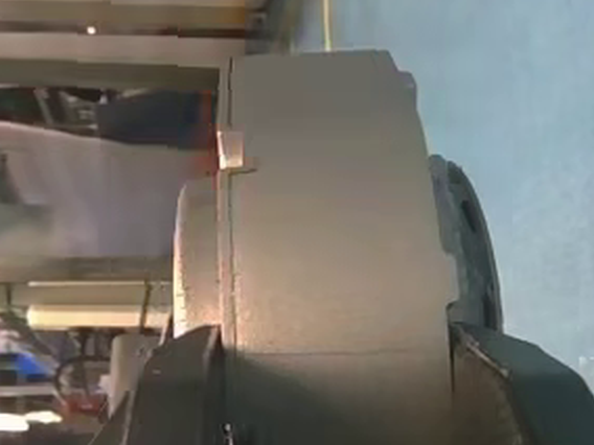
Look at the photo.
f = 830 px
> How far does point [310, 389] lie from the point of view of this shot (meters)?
0.088 meters
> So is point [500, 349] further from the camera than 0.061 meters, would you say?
Yes
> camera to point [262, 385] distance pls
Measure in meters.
0.088 meters
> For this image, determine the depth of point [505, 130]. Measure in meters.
0.348 meters
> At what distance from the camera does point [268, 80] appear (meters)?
0.108 meters
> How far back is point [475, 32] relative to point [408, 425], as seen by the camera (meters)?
0.293 meters
